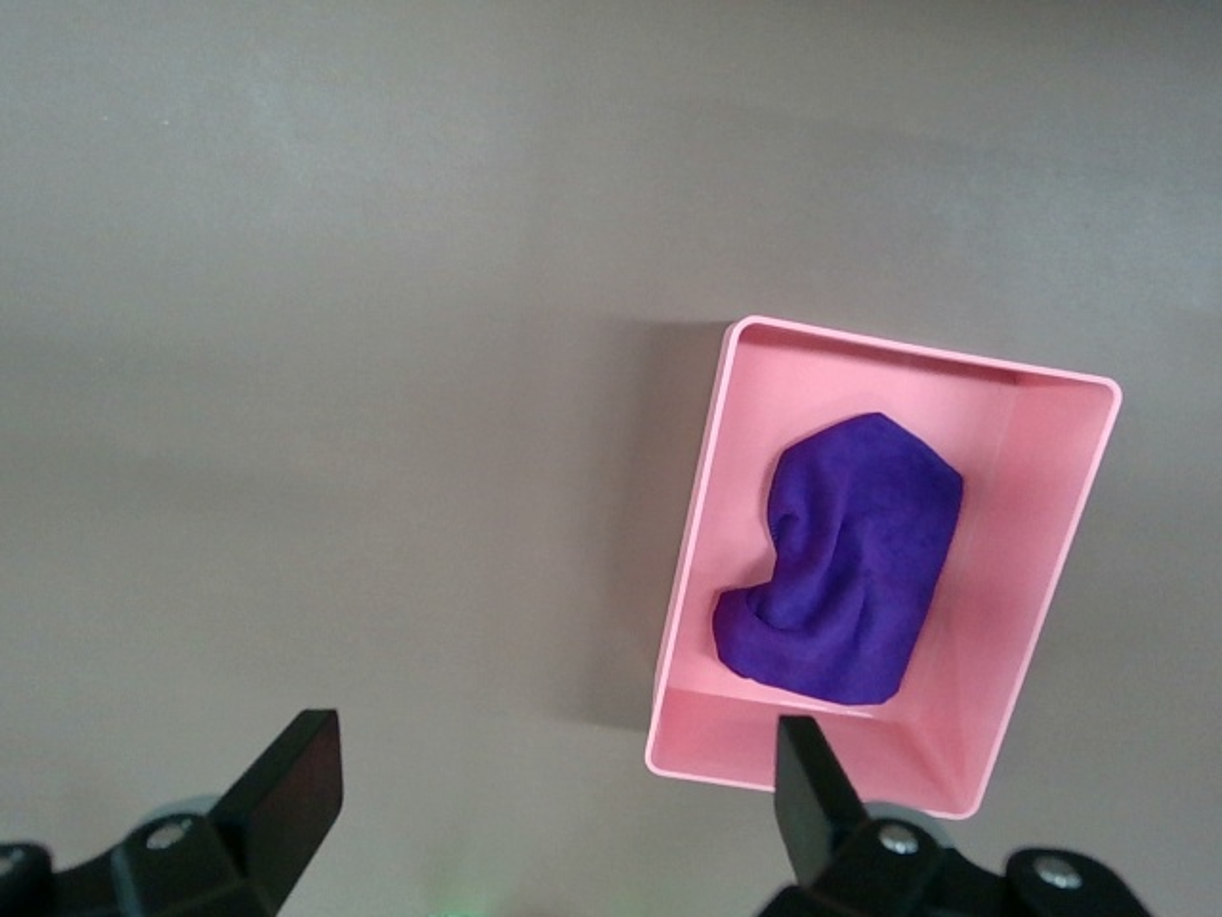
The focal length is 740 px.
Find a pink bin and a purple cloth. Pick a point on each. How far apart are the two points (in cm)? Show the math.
Pink bin: pixel (1020, 428), depth ≈ 53.6 cm
Purple cloth: pixel (863, 501), depth ≈ 55.8 cm
Gap across the image ≈ 12.1 cm
Depth gap = 55.8 - 53.6 = 2.2 cm
Straight-line distance = √(gap across the image² + depth gap²) = √(12.1² + 2.2²) = 12.3 cm
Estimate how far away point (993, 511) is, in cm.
55.7
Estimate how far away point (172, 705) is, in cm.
62.8
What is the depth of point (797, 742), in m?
0.134
